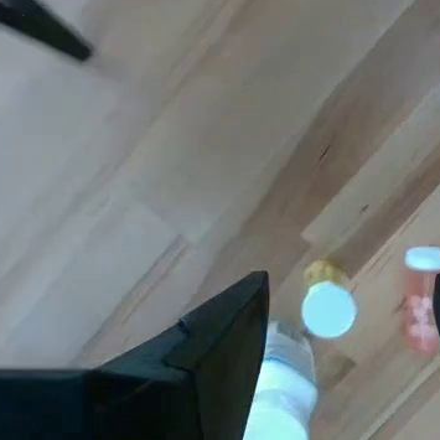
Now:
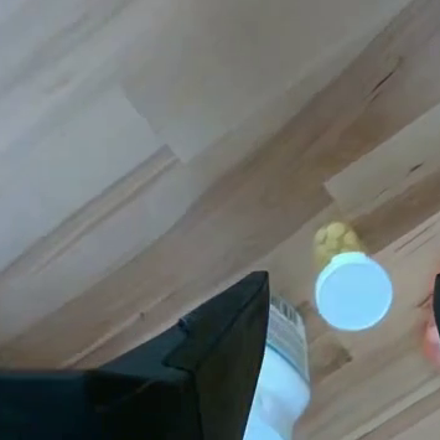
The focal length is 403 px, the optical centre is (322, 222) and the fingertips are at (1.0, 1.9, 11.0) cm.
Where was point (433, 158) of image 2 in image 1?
[376, 197]
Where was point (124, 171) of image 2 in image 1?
[153, 259]
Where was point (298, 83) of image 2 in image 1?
[265, 167]
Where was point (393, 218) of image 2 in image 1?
[358, 248]
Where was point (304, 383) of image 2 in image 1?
[314, 387]
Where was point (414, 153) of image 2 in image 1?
[361, 197]
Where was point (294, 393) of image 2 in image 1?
[307, 394]
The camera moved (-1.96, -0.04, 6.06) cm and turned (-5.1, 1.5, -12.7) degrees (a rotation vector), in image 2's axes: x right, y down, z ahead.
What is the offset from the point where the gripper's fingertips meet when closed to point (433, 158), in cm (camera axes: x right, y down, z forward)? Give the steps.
In image 1: (376, 197)
Lens distortion: small
With the camera's turn undone = (376, 197) rotated by (5.1, -1.5, 12.7) degrees = (374, 173)
Parallax in x = 374 − 433 = -59 px
Pixels from centre = 374 − 322 = 52 px
Depth = (focal length × move right − pixels from centre × move ahead) ÷ parallax = (403 × (-1.96) − 52 × 6.06) ÷ (-59) = (-789.88 − 315.12) ÷ (-59) = -1105 ÷ (-59) = 18.7 cm
Right of the camera = (x − centre x) × depth ÷ focal length = (433 − 322) × 18.7 ÷ 403 = 5.2 cm
Down from the camera = (y − centre y) × depth ÷ focal length = (158 − 222) × 18.7 ÷ 403 = -3.0 cm
Offset = (right, down, depth) − fingertips = (5.2, -3.0, 18.7) − (1.0, 1.9, 11.0) = (4.2, -4.9, 7.7) cm
Between the fingers? no
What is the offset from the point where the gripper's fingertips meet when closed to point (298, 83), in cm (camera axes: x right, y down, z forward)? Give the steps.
In image 1: (265, 167)
Lens distortion: small
With the camera's turn undone = (265, 167) rotated by (5.1, -1.5, 12.7) degrees = (271, 117)
Parallax in y = 117 − 83 = 34 px
Pixels from centre = 117 − 222 = -105 px
Depth = (focal length × move down − pixels from centre × move ahead) ÷ parallax = (403 × (-0.04) − (-105) × 6.06) ÷ 34 = (-16.12 − (-636.3)) ÷ 34 = 620.18 ÷ 34 = 18.2 cm
Right of the camera = (x − centre x) × depth ÷ focal length = (298 − 322) × 18.2 ÷ 403 = -1.1 cm
Down from the camera = (y − centre y) × depth ÷ focal length = (83 − 222) × 18.2 ÷ 403 = -6.3 cm
Offset = (right, down, depth) − fingertips = (-1.1, -6.3, 18.2) − (1.0, 1.9, 11.0) = (-2.1, -8.2, 7.2) cm
Between the fingers? no
